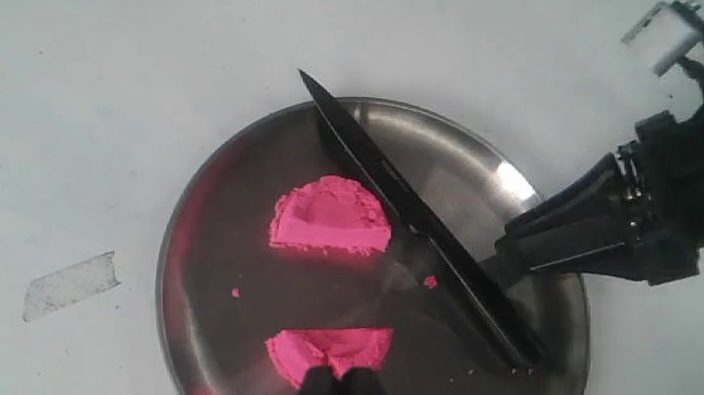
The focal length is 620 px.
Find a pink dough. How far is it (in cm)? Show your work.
Pixel: (297, 351)
Endpoints: (272, 359), (385, 356)
Apparent span = √((385 - 272)² + (359 - 356)²) = 113 px
Real span ≈ 6.3 cm
Depth = focal length · real span / apparent span = 620 · 6.3 / 113 = 34.6 cm
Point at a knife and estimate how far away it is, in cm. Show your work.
Pixel: (515, 343)
Endpoints: (311, 97), (535, 366)
Apparent span = √((535 - 311)² + (366 - 97)²) = 350 px
Real span ≈ 21.5 cm
Depth = focal length · real span / apparent span = 620 · 21.5 / 350 = 38.1 cm
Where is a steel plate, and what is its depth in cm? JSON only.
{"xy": [215, 253], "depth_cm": 35.8}
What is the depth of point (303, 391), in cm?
10.3
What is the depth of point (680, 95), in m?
0.499
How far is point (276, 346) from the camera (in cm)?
34.0
